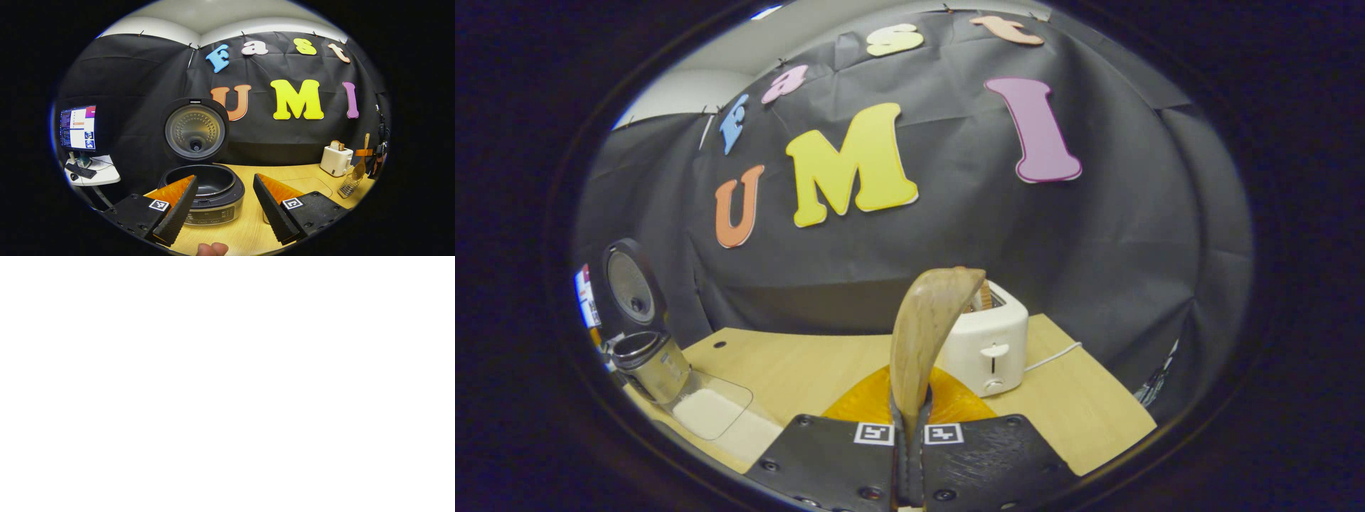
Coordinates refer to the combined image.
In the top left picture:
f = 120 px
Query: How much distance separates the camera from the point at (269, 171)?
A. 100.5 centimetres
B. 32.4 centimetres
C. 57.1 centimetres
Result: C.
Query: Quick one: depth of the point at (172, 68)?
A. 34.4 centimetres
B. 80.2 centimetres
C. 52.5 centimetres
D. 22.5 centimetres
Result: B.
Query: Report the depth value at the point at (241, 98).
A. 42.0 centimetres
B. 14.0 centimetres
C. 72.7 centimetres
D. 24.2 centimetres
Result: C.
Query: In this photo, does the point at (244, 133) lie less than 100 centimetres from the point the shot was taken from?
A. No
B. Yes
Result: B.
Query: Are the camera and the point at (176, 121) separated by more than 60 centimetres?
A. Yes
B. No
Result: B.
